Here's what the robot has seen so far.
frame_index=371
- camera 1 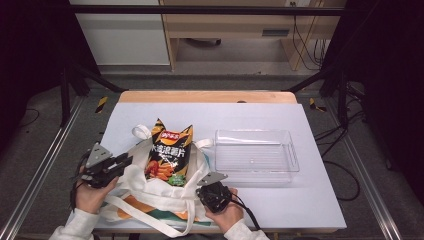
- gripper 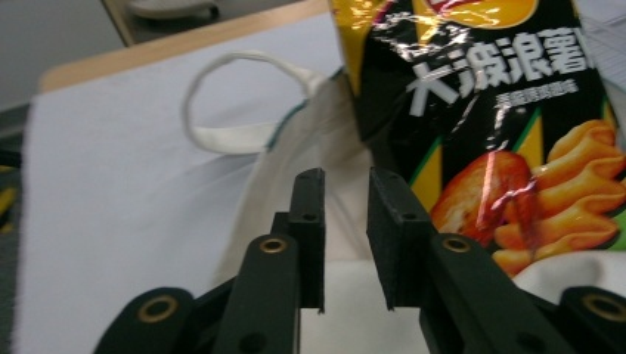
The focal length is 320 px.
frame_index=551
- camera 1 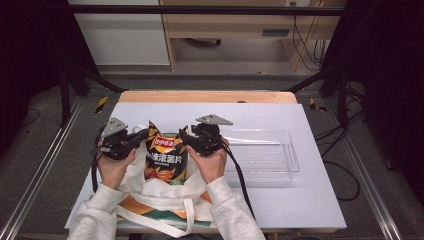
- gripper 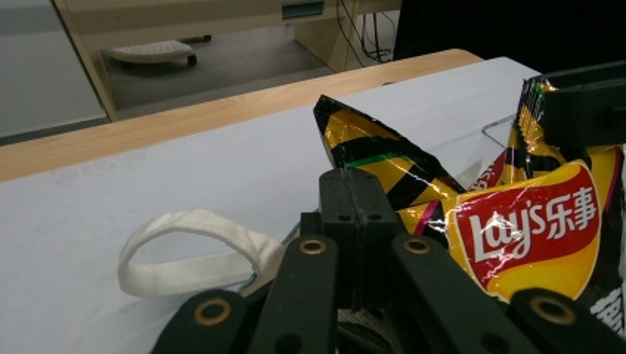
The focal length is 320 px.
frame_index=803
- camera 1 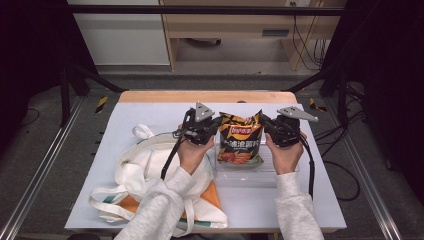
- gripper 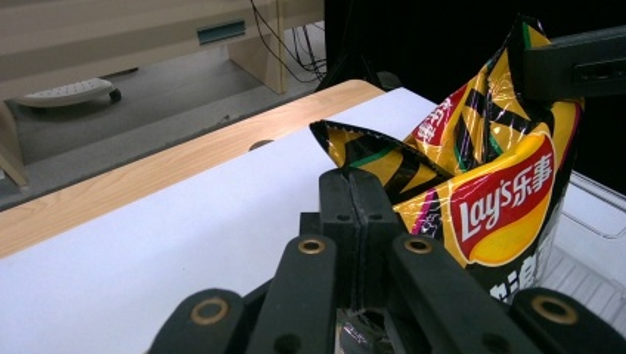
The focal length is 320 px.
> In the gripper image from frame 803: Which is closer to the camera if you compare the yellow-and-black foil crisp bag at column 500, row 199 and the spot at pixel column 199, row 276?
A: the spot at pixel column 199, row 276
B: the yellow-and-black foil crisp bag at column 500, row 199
B: the yellow-and-black foil crisp bag at column 500, row 199
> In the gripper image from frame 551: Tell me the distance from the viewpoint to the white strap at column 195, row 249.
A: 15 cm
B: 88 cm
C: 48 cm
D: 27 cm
D: 27 cm
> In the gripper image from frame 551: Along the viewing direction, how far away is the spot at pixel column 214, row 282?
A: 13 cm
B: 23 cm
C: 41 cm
B: 23 cm
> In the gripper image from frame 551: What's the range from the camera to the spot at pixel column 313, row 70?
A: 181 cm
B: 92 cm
A: 181 cm
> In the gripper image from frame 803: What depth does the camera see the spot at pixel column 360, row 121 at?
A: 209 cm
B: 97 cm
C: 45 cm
C: 45 cm
